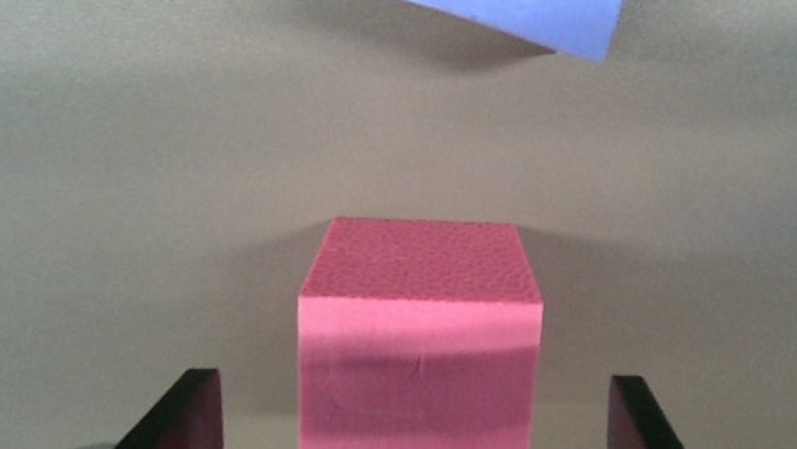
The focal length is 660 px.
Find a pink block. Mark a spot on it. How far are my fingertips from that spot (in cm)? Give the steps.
Where the fingertips would meet: pixel (416, 407), depth ≈ 16.4 cm
Pink block: pixel (420, 313), depth ≈ 15.7 cm
Forward = object depth - fingertip depth = 15.7 - 16.4 = -0.7 cm
Right of the fingertips ≈ 0.2 cm
Down from the fingertips ≈ -2.5 cm
Straight-line distance = sqrt(forward^2 + right^2 + down^2) = sqrt((-0.7)^2 + 0.2^2 + (-2.5)^2) = 2.6 cm
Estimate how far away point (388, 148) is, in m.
0.209
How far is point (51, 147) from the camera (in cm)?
20.6
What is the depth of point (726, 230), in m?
0.218
